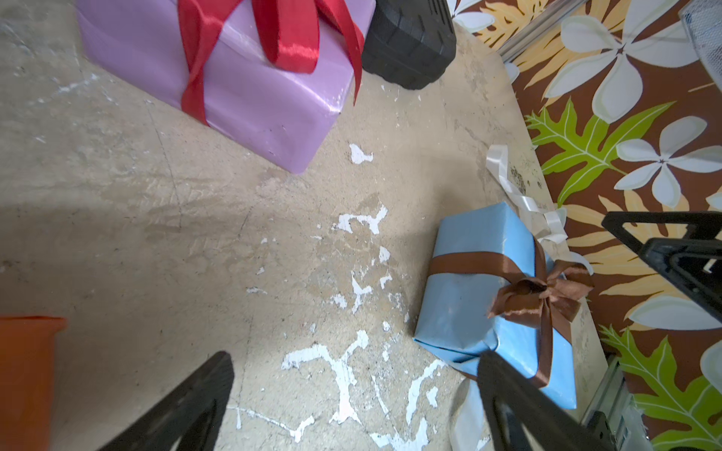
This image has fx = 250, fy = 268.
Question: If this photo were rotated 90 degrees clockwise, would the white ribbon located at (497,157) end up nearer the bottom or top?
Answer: Bottom.

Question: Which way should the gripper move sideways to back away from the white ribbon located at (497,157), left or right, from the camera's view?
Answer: Left.

